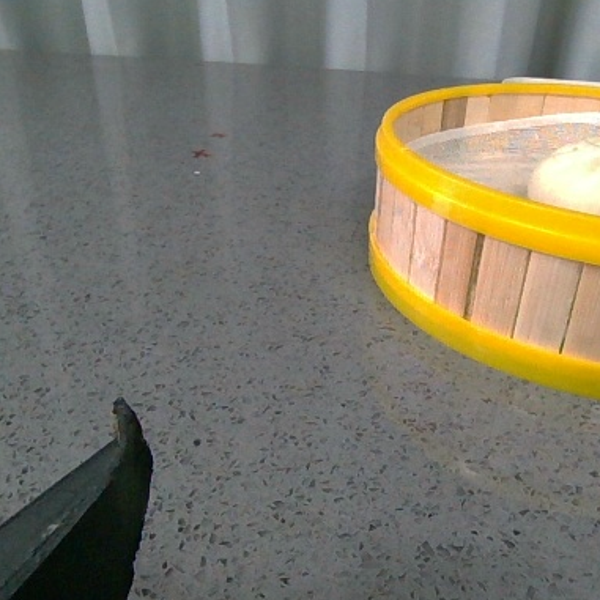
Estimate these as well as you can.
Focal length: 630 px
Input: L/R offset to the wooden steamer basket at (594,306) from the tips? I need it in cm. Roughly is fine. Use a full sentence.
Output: Measured sideways from the fingers, the position of the wooden steamer basket at (594,306) is 7 cm to the right.
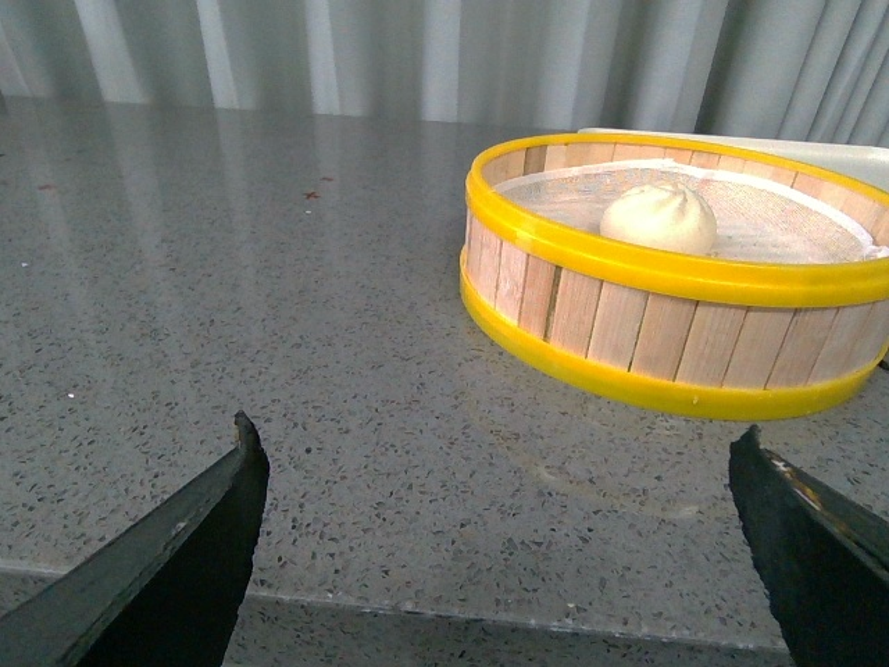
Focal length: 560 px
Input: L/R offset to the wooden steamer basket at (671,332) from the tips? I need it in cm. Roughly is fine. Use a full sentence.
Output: Measured sideways from the fingers, the position of the wooden steamer basket at (671,332) is 8 cm to the right.
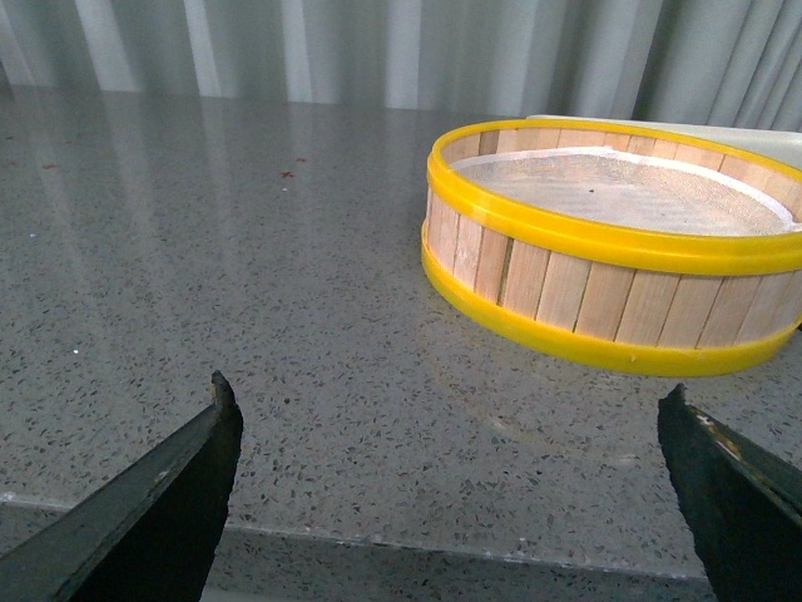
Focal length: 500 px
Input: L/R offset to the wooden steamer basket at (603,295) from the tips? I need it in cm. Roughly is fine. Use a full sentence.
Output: Measured sideways from the fingers, the position of the wooden steamer basket at (603,295) is 8 cm to the right.
